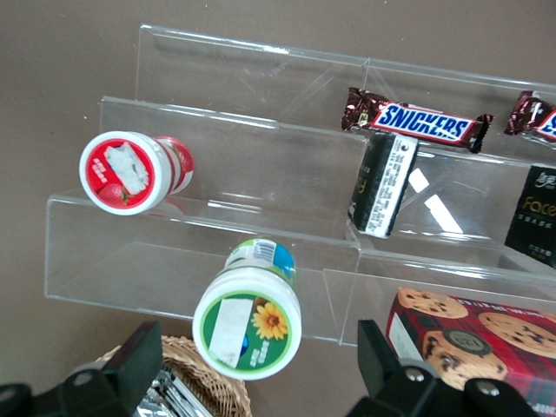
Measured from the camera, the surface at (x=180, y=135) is 37 cm away.
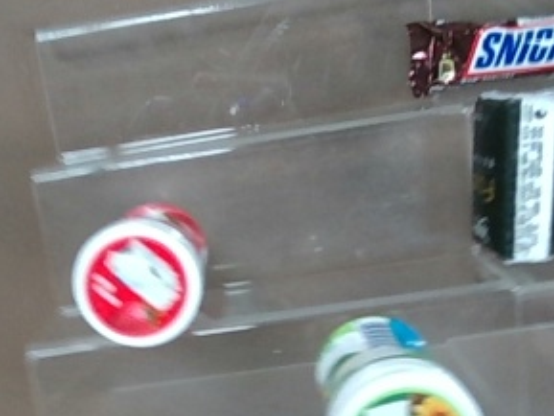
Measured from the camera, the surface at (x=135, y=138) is 47 cm away.
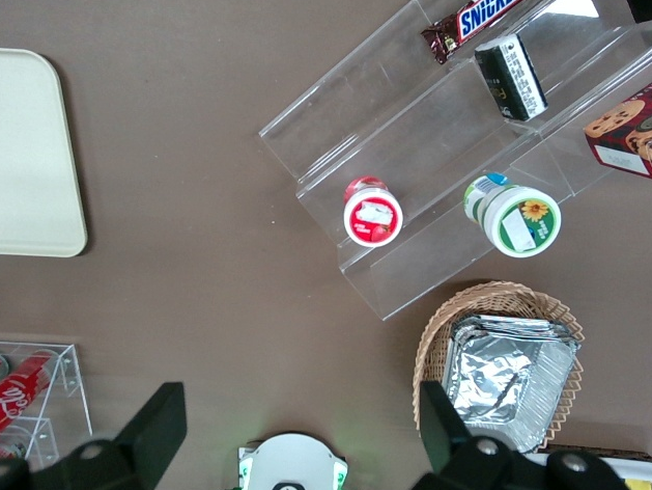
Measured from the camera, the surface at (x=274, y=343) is 62 cm away.
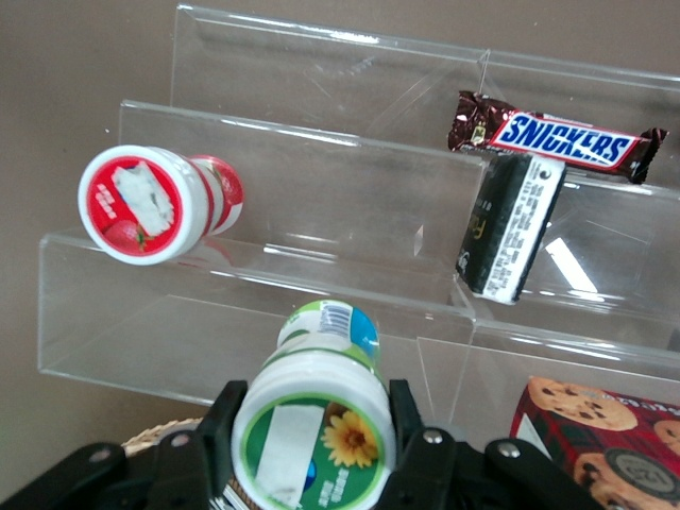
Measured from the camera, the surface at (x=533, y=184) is 20 cm away.
